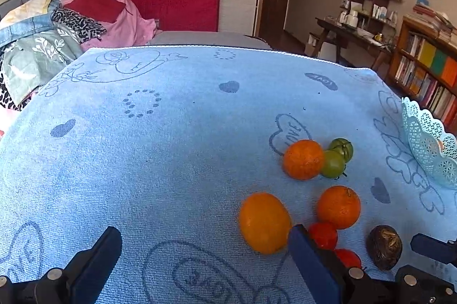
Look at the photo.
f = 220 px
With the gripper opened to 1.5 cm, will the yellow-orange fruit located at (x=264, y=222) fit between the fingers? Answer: no
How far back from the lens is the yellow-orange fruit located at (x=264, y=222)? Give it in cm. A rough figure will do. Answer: approx. 13 cm
